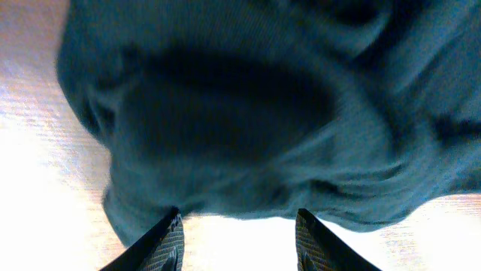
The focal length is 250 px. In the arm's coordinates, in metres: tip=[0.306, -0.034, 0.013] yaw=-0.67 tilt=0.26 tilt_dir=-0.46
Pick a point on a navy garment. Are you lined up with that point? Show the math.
Navy garment: at (267, 108)
Where the gripper would land: (227, 190)
Gap right in the image ≈ 0.017 m
Gap up in the image ≈ 0.039 m
Image right, in the arm's axes = (cos(yaw), sin(yaw)) = (cos(-0.67), sin(-0.67)) = (0.784, -0.621)
Image up, in the arm's axes = (-sin(yaw), cos(yaw)) = (0.621, 0.784)
Move = gap right × image right + gap up × image up = 0.017 × (0.784, -0.621) + 0.039 × (0.621, 0.784) = (0.038, 0.020) m
Target = tip + move = (0.306, -0.034) + (0.038, 0.020) = (0.344, -0.014) m
Distance to move = √(0.038² + 0.020²) = 0.043 m
Lined up (within 0.02 m)? 0.043 ≥ 0.02, so no
